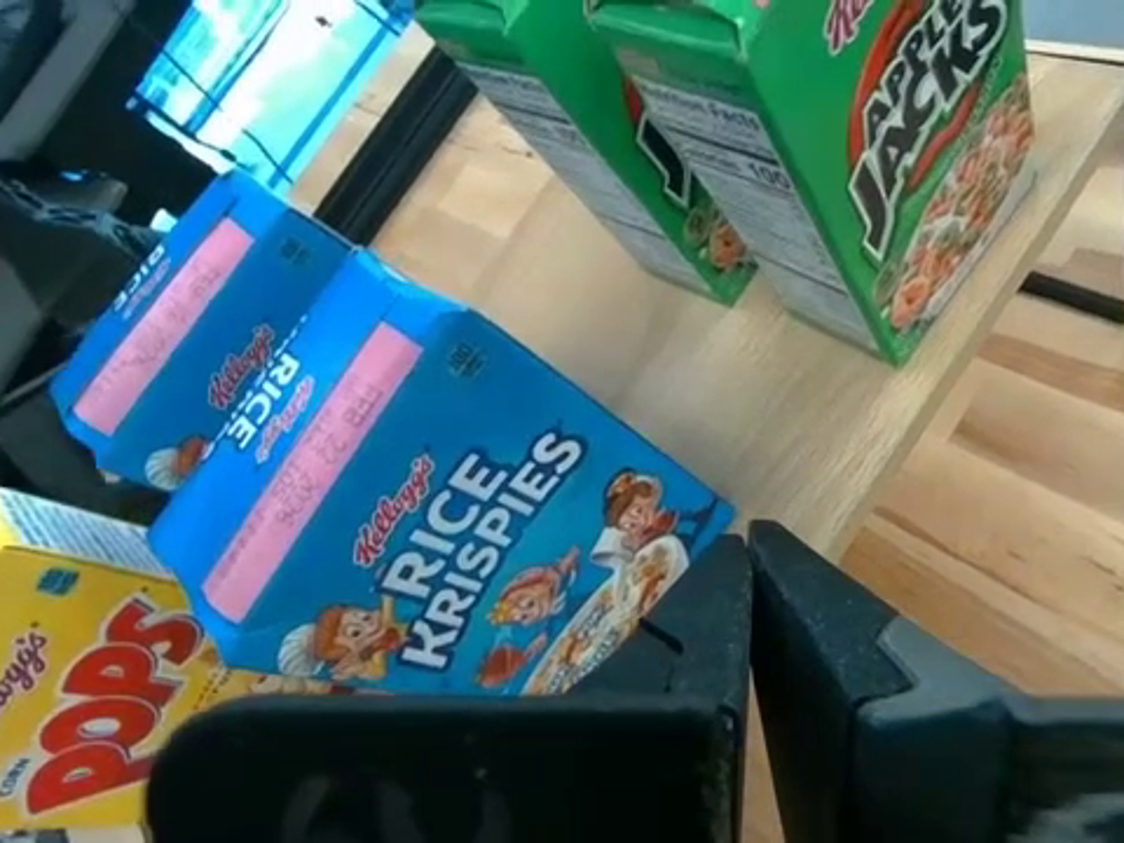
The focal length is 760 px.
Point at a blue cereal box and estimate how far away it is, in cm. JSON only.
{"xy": [427, 535], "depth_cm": 14.4}
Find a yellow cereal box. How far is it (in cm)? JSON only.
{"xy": [62, 654], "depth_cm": 19.0}
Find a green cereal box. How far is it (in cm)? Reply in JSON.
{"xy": [841, 113], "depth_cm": 14.7}
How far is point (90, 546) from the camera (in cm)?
19.3
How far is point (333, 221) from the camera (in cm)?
67.6
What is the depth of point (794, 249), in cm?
18.5
